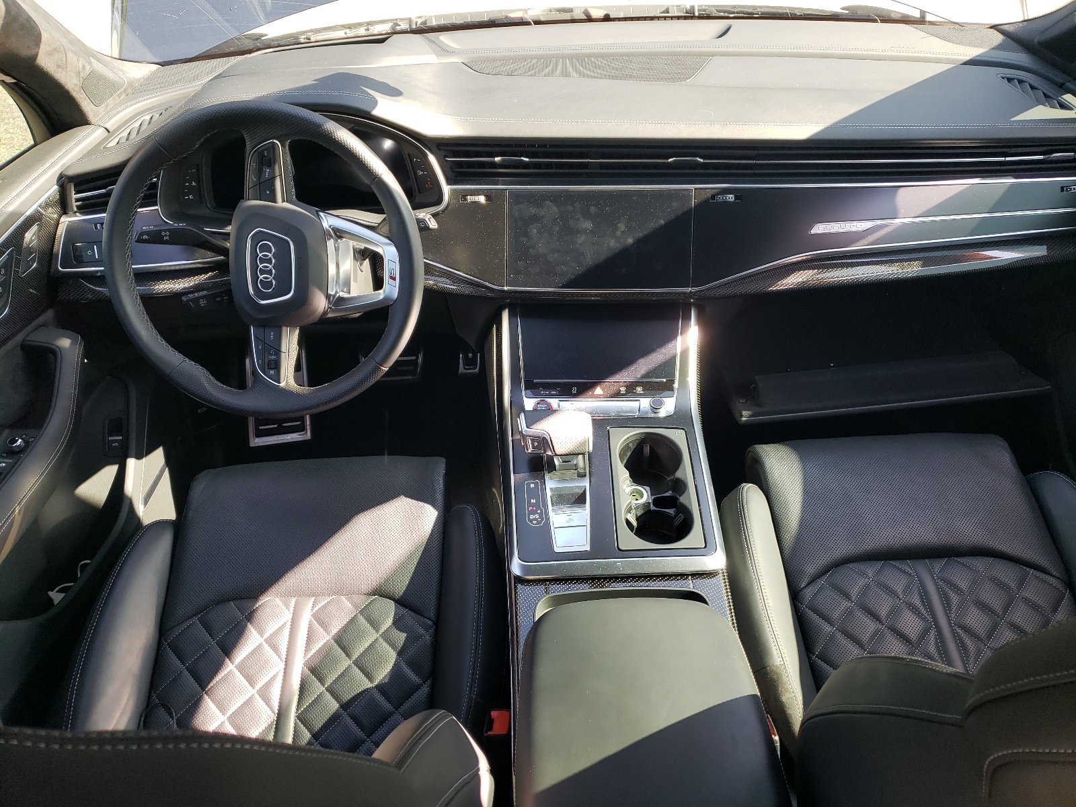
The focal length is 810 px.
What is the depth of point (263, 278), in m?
0.93
